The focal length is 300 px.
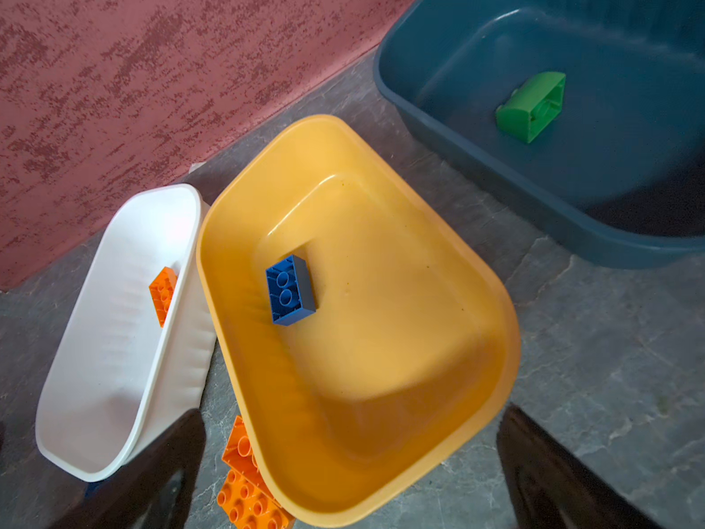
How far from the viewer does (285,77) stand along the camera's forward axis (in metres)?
0.37

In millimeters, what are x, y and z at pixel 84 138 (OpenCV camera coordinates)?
(-351, -155, 383)

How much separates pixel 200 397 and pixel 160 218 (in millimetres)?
205

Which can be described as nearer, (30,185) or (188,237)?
(188,237)

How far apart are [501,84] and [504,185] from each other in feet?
0.41

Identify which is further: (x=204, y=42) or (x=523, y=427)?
(x=204, y=42)

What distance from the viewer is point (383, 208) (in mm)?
261

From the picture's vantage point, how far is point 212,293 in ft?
0.77

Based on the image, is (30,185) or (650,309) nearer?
(650,309)

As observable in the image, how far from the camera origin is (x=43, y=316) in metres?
0.48

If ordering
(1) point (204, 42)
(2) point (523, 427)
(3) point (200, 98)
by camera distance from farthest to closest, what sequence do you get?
(3) point (200, 98)
(1) point (204, 42)
(2) point (523, 427)

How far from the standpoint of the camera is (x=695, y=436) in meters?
0.15

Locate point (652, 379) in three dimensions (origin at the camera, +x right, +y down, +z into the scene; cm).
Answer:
(15.9, 5.7, 16.4)

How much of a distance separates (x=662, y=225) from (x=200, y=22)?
42.1 centimetres

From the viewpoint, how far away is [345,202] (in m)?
0.28

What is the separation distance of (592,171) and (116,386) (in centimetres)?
48.4

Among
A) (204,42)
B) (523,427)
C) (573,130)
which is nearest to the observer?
(523,427)

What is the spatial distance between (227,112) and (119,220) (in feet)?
0.60

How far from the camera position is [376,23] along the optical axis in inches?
13.61

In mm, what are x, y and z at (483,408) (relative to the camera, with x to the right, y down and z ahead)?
(57, 59, 135)

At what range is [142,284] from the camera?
36.8 cm

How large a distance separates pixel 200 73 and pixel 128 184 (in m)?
0.23

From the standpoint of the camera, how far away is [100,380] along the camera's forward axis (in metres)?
0.33
